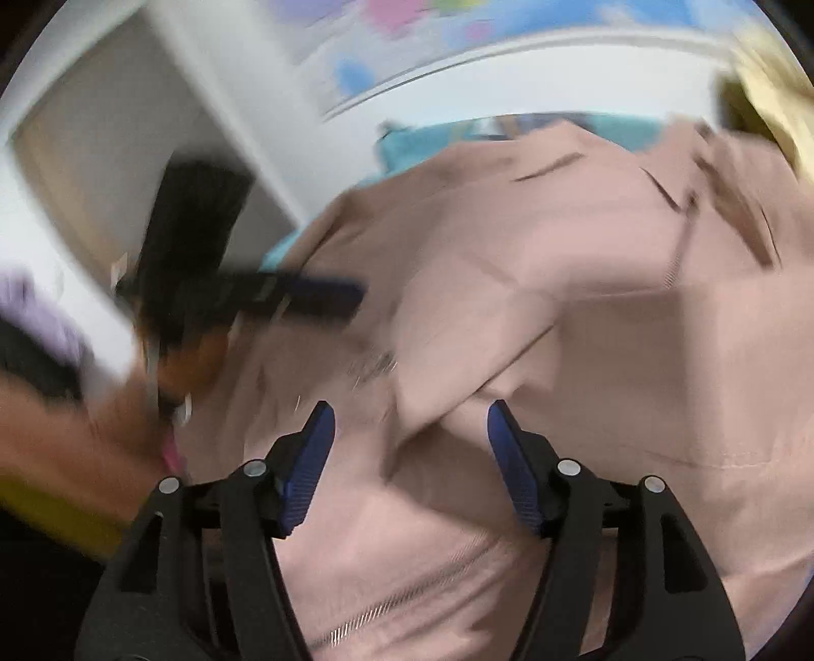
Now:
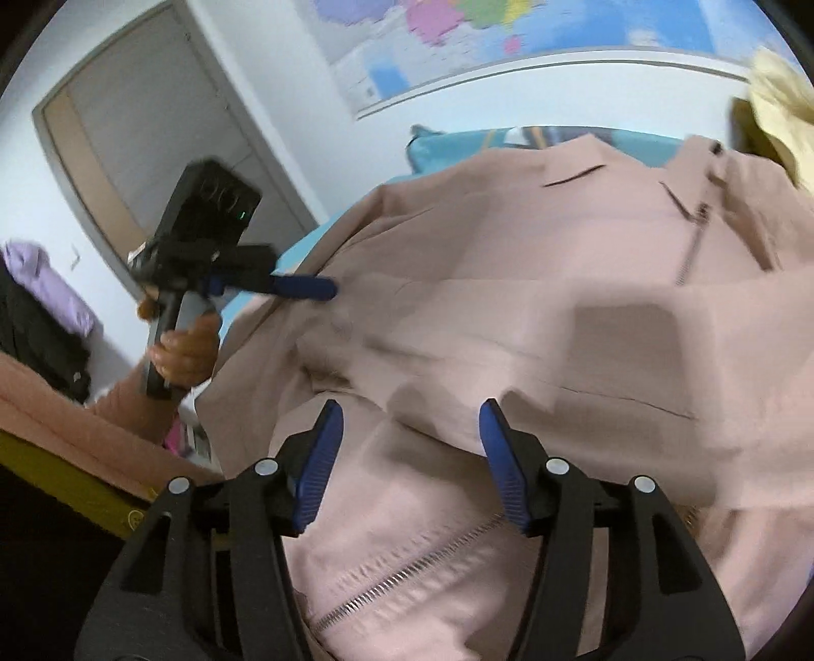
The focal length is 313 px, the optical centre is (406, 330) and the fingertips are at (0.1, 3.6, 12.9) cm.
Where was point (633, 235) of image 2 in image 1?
[614, 227]
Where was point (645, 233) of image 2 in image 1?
[628, 225]
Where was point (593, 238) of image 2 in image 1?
[573, 235]
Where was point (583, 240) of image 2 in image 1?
[563, 238]
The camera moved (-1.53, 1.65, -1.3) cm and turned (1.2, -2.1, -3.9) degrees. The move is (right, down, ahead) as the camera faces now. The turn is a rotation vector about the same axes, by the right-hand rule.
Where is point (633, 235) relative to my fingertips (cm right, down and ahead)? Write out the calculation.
Same point in image 1: (614, 227)
Lens distortion: too large to triangulate
Depth: about 18.9 cm
Right of the camera: about 17.8 cm
Down from the camera: about -7.5 cm
From the fingertips = (right, down, depth) - fingertips = (17.8, -7.5, 18.9) - (0.1, 3.6, 12.9) = (17.7, -11.1, 6.0) cm
Between the fingers? no
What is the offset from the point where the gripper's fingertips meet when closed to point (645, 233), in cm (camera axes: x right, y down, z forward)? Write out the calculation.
Same point in image 1: (628, 225)
Lens distortion: too large to triangulate
Depth: about 18.3 cm
Right of the camera: about 18.8 cm
Down from the camera: about -7.6 cm
From the fingertips = (right, down, depth) - fingertips = (18.8, -7.6, 18.3) - (0.1, 3.6, 12.9) = (18.7, -11.2, 5.4) cm
Between the fingers? no
